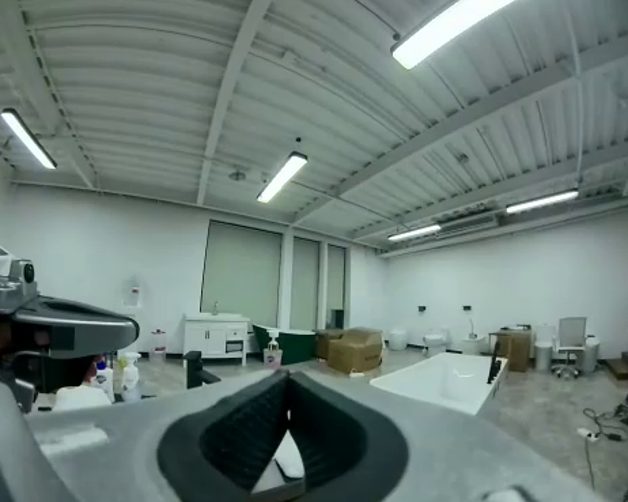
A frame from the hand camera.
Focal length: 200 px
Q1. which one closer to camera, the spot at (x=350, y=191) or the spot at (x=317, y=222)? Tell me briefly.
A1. The spot at (x=350, y=191) is nearer the lens.

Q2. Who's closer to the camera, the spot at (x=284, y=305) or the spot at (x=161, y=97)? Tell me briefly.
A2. The spot at (x=161, y=97), I think.

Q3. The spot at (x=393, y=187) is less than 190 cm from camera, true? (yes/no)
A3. no

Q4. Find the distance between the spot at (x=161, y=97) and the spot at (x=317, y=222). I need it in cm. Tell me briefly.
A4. Looks like 373 cm.

